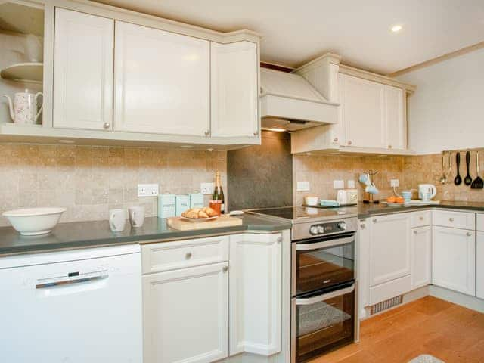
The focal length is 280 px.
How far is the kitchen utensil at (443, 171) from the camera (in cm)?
302.3
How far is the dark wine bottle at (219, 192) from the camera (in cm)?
221.3
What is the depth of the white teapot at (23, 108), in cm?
150.6
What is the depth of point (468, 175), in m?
2.824
